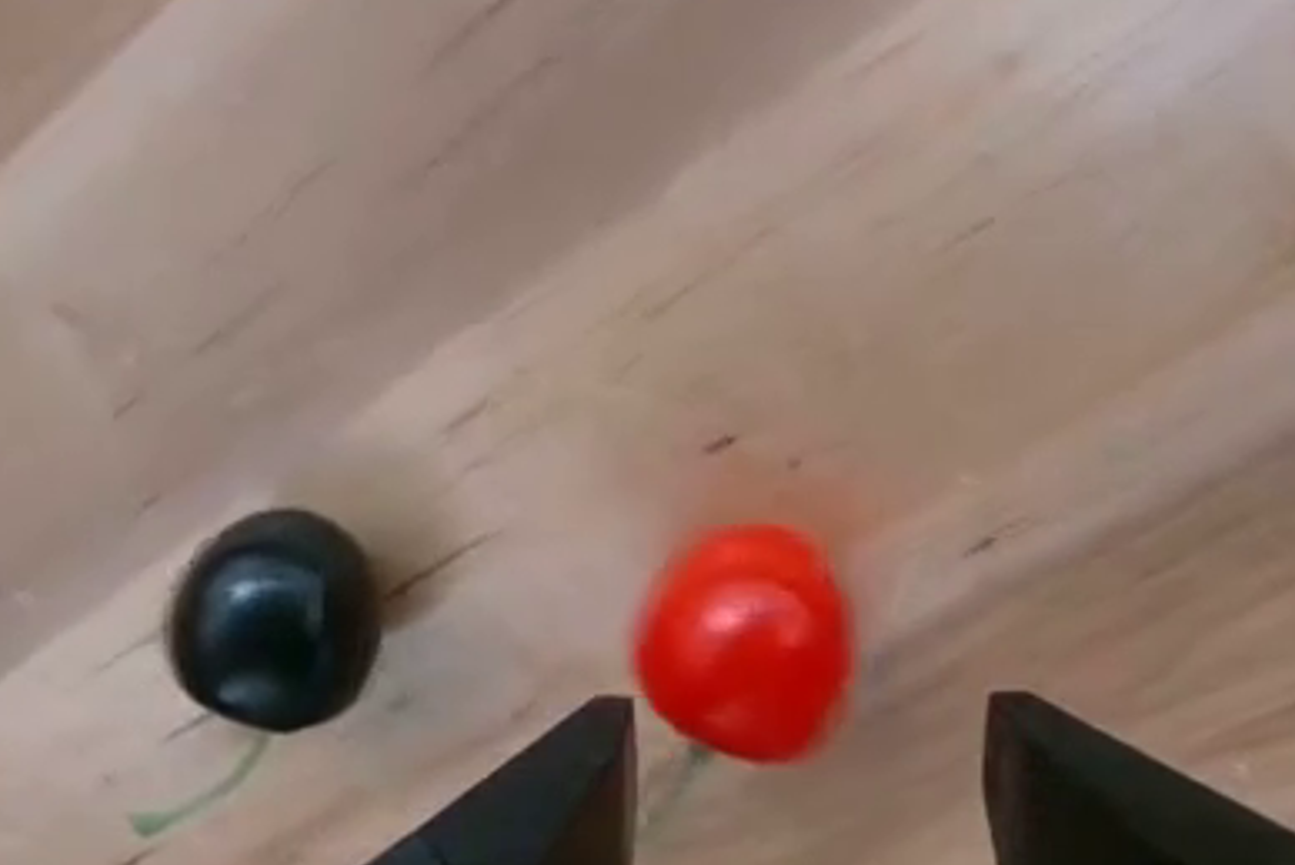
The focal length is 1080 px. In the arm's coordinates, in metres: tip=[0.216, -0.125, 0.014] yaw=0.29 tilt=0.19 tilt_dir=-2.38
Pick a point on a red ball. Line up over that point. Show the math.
Red ball: at (745, 646)
Going straight down, the gripper lands at: (833, 679)
Offset right in the picture ≈ -0.010 m
Offset up in the picture ≈ 0.005 m
Picture right, in the arm's axes = (cos(yaw), sin(yaw)) = (cos(0.29), sin(0.29)) = (0.958, 0.286)
Picture up, in the arm's axes = (-sin(yaw), cos(yaw)) = (-0.286, 0.958)
Move = offset right * picture right + offset up * picture up = -0.010 * (0.958, 0.286) + 0.005 * (-0.286, 0.958) = (-0.011, 0.002) m
New position = tip + move = (0.216, -0.125) + (-0.011, 0.002) = (0.205, -0.123) m
Length of the move = sqrt((-0.011)^2 + 0.002^2) = 0.011 m
Lined up to begin with (within 0.02 m)? 0.011 < 0.02, so yes
